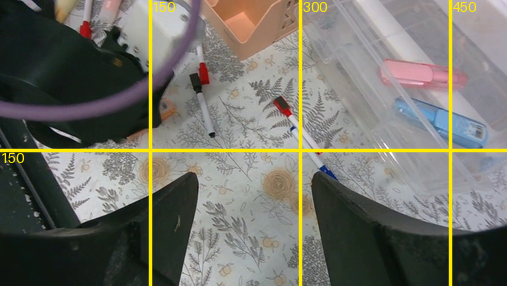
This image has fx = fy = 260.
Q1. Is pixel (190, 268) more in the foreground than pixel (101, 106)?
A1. No

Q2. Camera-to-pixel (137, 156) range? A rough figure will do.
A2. 36 cm or so.

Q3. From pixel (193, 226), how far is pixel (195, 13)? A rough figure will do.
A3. I get 25 cm.

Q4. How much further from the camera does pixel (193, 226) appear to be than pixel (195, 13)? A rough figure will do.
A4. Approximately 11 cm.

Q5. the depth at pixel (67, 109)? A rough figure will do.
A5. Somewhere near 13 cm.

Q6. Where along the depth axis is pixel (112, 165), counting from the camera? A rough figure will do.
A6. Its depth is about 35 cm.

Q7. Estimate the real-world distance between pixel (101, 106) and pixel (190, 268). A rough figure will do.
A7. Roughly 25 cm in a straight line.

